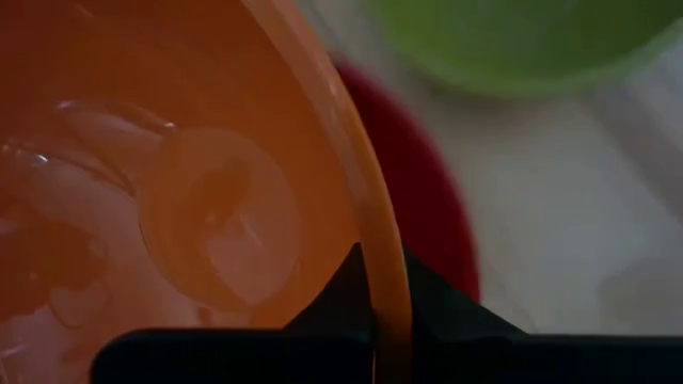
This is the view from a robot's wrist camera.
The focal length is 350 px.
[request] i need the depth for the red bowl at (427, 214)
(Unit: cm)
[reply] It's about 26 cm away.
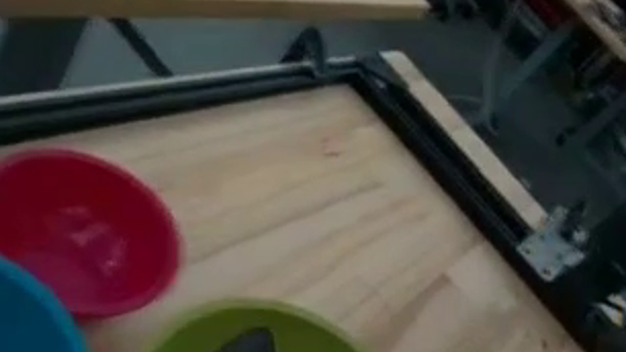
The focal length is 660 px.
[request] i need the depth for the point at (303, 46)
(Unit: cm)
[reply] It's about 77 cm away.
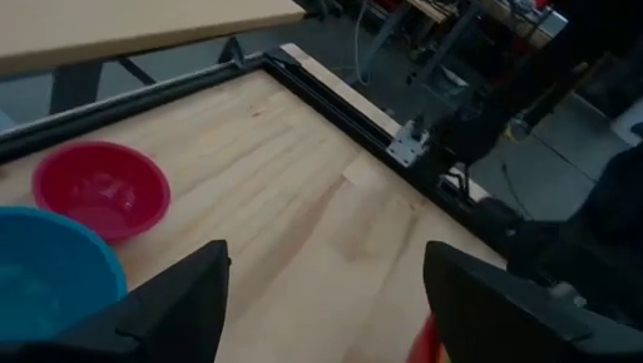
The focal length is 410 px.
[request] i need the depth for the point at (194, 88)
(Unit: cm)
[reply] It's about 62 cm away.
